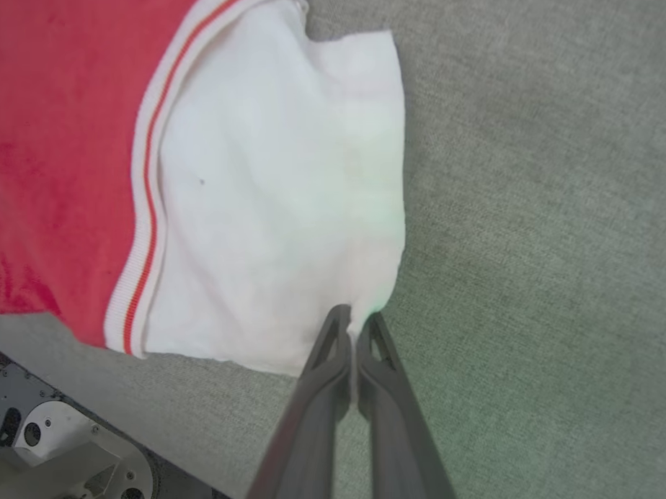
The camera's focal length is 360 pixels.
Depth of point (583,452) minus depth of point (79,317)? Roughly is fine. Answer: -20 millimeters.
